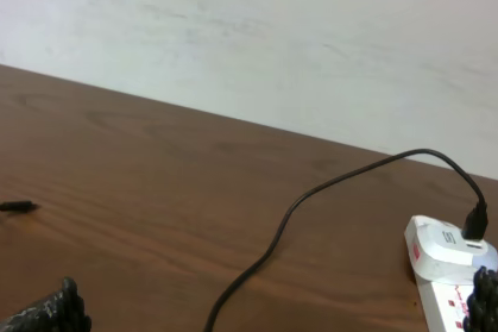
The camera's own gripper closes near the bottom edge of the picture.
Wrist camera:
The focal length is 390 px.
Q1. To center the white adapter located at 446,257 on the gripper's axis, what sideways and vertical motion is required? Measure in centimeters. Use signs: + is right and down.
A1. (14.5, 12.1)

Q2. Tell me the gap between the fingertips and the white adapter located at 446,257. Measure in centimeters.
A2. 27.0

